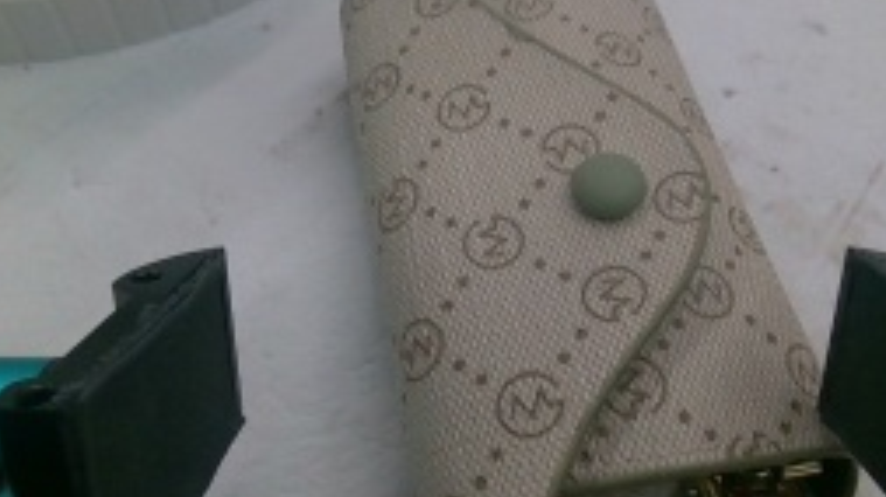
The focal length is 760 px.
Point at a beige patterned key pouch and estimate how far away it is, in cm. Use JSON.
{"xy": [618, 439], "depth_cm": 9.3}
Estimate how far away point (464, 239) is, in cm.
10.7
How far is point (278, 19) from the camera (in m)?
0.169
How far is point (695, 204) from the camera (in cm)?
10.3
